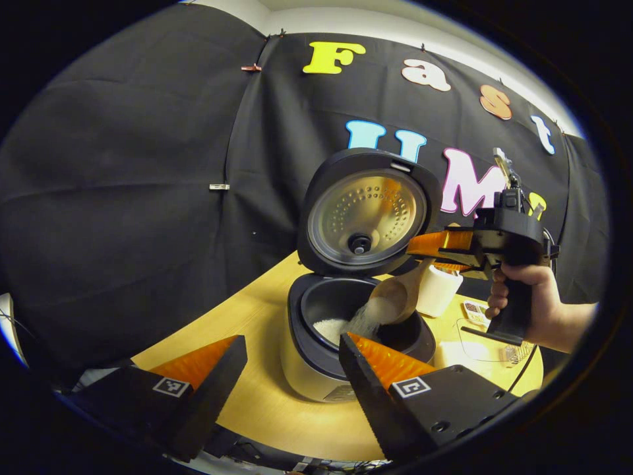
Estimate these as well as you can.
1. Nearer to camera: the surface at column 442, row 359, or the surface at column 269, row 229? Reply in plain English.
Between the surface at column 442, row 359 and the surface at column 269, row 229, the lens is nearest to the surface at column 442, row 359.
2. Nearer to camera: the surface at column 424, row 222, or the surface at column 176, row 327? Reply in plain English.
Between the surface at column 424, row 222 and the surface at column 176, row 327, the lens is nearest to the surface at column 424, row 222.
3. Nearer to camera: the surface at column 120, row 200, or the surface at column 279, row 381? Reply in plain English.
Between the surface at column 120, row 200 and the surface at column 279, row 381, the lens is nearest to the surface at column 279, row 381.
